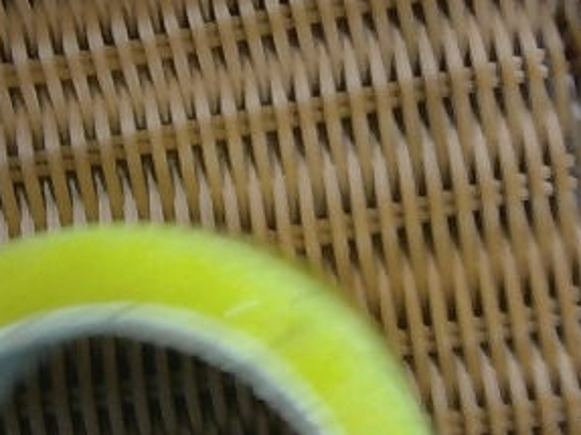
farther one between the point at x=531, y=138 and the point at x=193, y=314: point at x=531, y=138
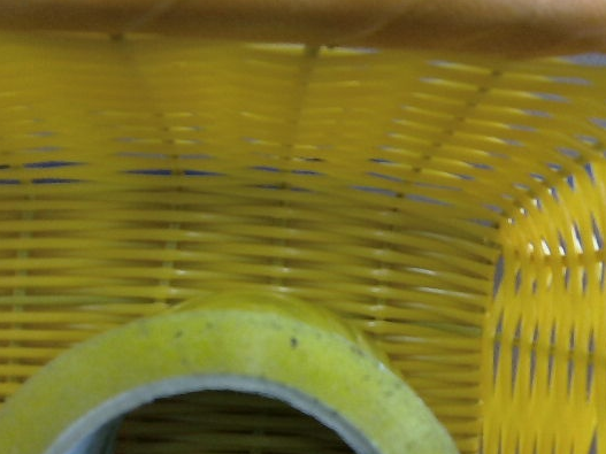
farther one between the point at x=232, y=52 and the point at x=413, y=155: point at x=413, y=155
